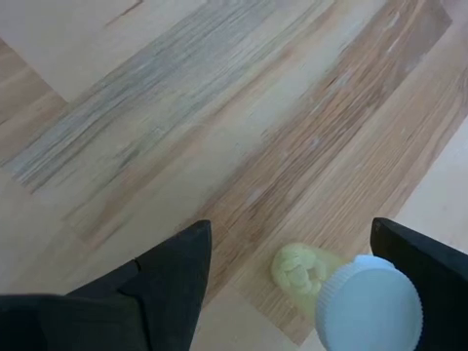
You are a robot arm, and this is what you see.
how far sideways is the white cap from the tool tip
(Unit: cm) Number only. Use signs: + is right.
1.3
What's the distance to the white cap from the camera position (cm)? Number only.
6.8
